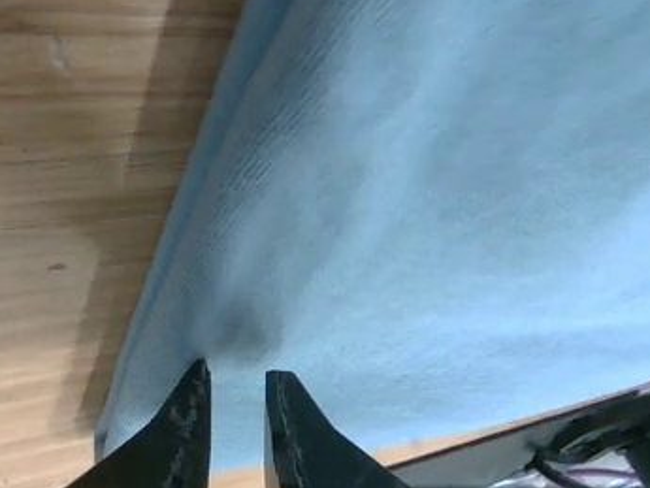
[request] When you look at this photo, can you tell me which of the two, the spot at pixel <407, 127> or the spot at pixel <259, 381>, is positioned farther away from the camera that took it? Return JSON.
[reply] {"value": "spot at pixel <259, 381>"}
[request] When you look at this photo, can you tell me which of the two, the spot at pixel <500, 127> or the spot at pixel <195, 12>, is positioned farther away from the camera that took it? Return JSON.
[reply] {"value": "spot at pixel <500, 127>"}
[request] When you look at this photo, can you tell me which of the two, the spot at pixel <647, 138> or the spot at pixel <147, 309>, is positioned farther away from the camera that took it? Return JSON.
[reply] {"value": "spot at pixel <647, 138>"}
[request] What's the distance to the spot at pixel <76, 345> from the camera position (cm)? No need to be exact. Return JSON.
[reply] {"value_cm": 14}
